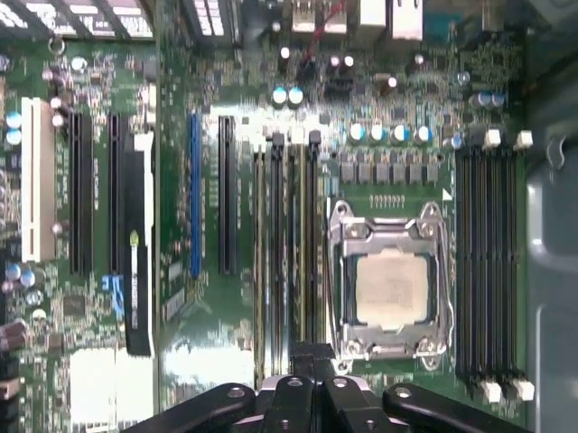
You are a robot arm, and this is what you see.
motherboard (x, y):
(181, 297)
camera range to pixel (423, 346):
21.3 centimeters
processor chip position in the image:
(390, 286)
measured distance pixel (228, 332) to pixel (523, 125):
22.4 centimeters
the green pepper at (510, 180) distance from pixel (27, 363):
Green pepper not visible
